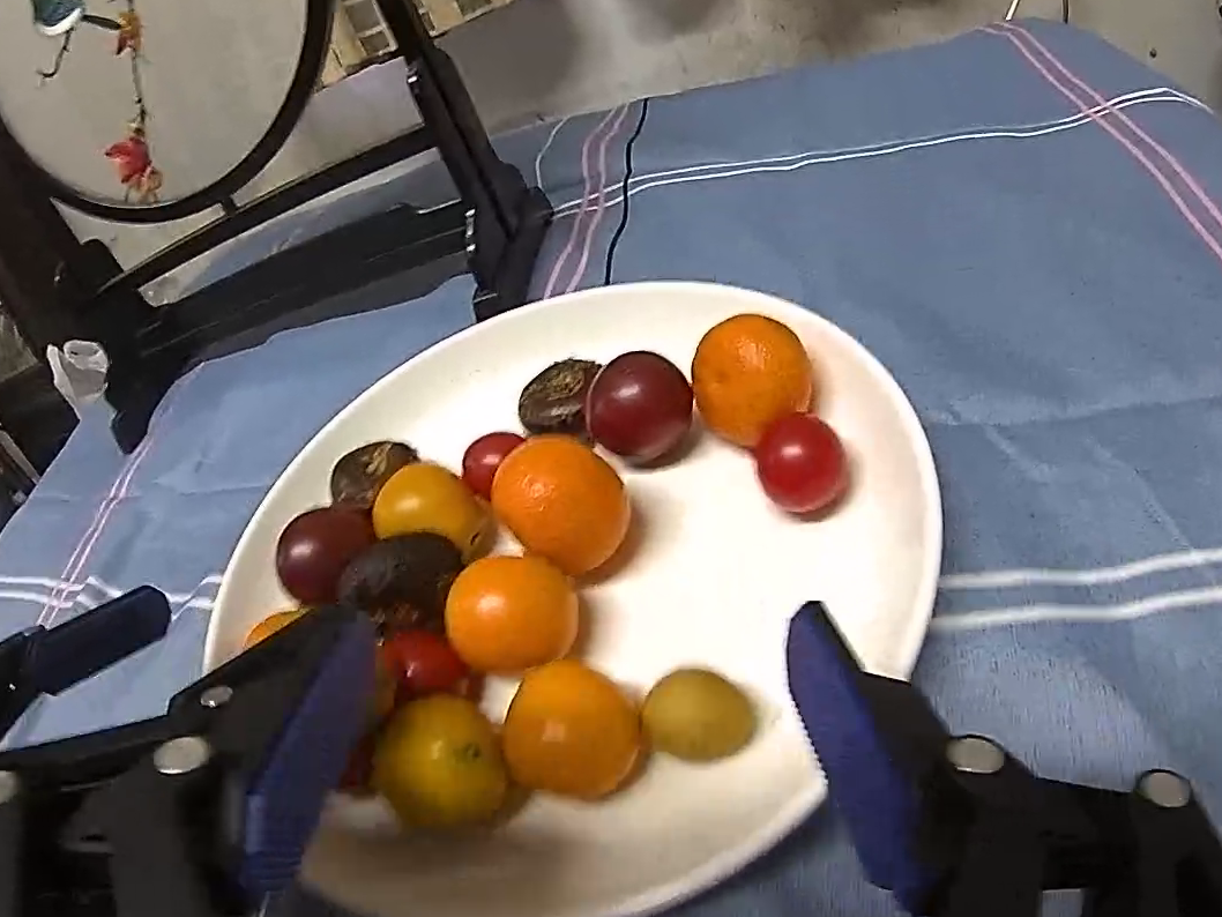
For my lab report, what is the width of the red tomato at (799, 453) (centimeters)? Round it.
3

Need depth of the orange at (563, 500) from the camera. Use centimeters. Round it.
21

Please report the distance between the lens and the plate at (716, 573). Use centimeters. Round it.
22

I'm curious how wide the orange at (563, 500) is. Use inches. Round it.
2

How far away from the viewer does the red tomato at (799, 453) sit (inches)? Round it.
8

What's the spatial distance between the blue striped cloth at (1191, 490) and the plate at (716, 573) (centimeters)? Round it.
16

